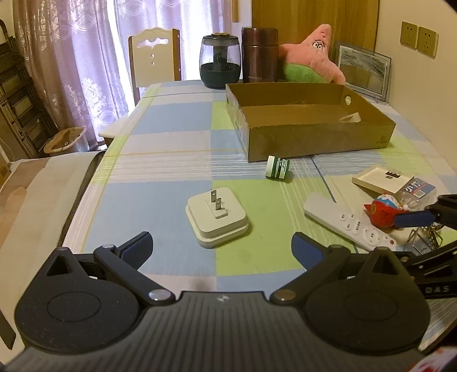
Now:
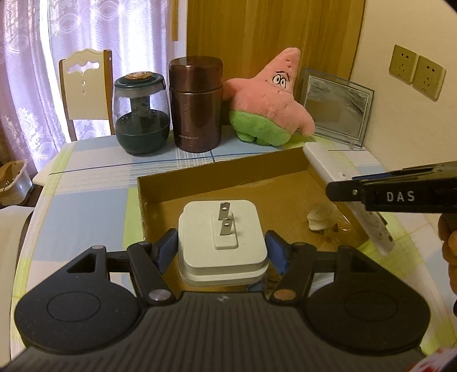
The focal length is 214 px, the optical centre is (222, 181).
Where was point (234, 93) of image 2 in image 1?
[286, 53]
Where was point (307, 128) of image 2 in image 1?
[339, 79]
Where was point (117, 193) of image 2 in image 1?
[204, 103]
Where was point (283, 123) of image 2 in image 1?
[321, 72]
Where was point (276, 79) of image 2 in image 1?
[315, 44]
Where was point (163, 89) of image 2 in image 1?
[238, 44]
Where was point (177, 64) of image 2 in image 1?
[247, 28]
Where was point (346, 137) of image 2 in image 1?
[372, 93]
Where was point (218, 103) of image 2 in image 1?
[275, 59]
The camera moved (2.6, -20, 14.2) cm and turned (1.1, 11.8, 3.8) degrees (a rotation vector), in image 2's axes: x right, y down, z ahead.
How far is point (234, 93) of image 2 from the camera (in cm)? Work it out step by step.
In image 1: (286, 53)
Lens distortion: too large to triangulate
Depth by eye ≈ 44.5 cm
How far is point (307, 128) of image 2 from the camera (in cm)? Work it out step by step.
In image 1: (339, 79)
Lens distortion: too large to triangulate
Depth by eye ≈ 46.4 cm
